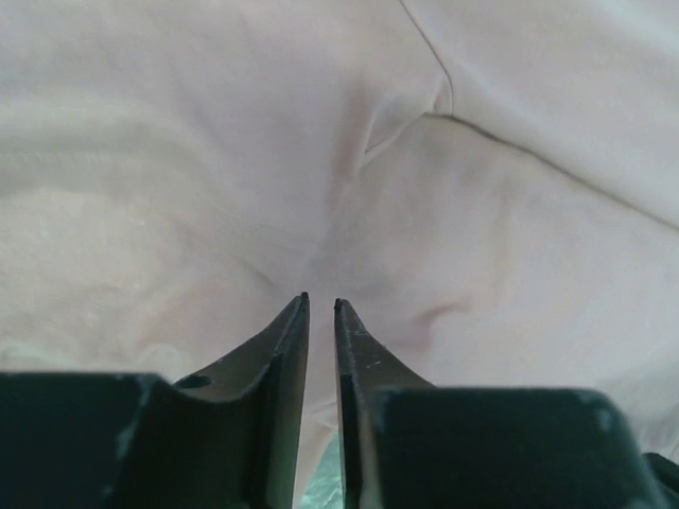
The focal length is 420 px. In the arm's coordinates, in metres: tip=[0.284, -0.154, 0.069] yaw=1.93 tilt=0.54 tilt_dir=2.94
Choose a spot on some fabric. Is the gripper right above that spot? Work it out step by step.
Fabric: at (453, 167)
Going straight down, the gripper lands at: (289, 243)
Gap right in the picture ≈ 0.081 m
Gap up in the picture ≈ 0.035 m
Picture right, in the arm's axes = (cos(yaw), sin(yaw)) = (cos(1.93), sin(1.93)) = (-0.352, 0.936)
Picture up, in the arm's axes = (-sin(yaw), cos(yaw)) = (-0.936, -0.352)
Move = gap right · picture right + gap up · picture up = 0.081 · (-0.352, 0.936) + 0.035 · (-0.936, -0.352) = (-0.061, 0.063) m
New position = tip + move = (0.284, -0.154) + (-0.061, 0.063) = (0.223, -0.091) m
Distance to move = √((-0.061)² + 0.063²) = 0.088 m
Lined up (within 0.02 m)? 0.088 ≥ 0.02, so no
